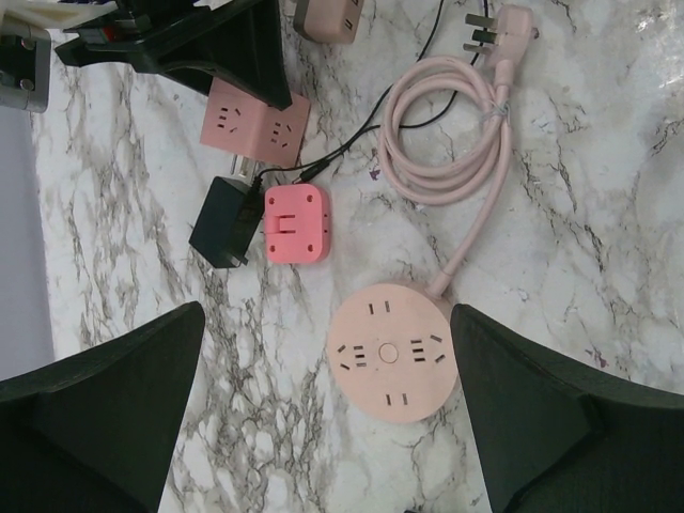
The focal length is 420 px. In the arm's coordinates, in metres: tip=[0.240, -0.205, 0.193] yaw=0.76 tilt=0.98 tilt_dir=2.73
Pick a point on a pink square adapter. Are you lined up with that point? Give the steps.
Pink square adapter: pixel (297, 208)
Spot straight below the gripper: (459, 288)
Error right in the image ≈ -0.125 m
Error up in the image ≈ 0.063 m
Image right, in the arm's axes = (cos(yaw), sin(yaw)) = (cos(0.76), sin(0.76)) = (0.725, 0.689)
Image up, in the arm's axes = (-sin(yaw), cos(yaw)) = (-0.689, 0.725)
Move = error right × image right + error up × image up = -0.125 × (0.725, 0.689) + 0.063 × (-0.689, 0.725) = (-0.134, -0.040) m
New position = tip + move = (0.240, -0.205) + (-0.134, -0.040) = (0.106, -0.245) m
Length of the move = √((-0.134)² + (-0.040)²) = 0.140 m
Lined up (within 0.02 m)? 0.140 ≥ 0.02, so no
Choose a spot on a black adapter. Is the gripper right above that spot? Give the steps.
Black adapter: pixel (231, 214)
Spot straight below the gripper: (459, 288)
Error right in the image ≈ -0.185 m
Error up in the image ≈ 0.060 m
Image right, in the arm's axes = (cos(yaw), sin(yaw)) = (cos(0.76), sin(0.76)) = (0.725, 0.689)
Image up, in the arm's axes = (-sin(yaw), cos(yaw)) = (-0.689, 0.725)
Move = error right × image right + error up × image up = -0.185 × (0.725, 0.689) + 0.060 × (-0.689, 0.725) = (-0.175, -0.084) m
New position = tip + move = (0.240, -0.205) + (-0.175, -0.084) = (0.065, -0.289) m
Length of the move = √((-0.175)² + (-0.084)²) = 0.194 m
Lined up (within 0.02 m)? 0.194 ≥ 0.02, so no
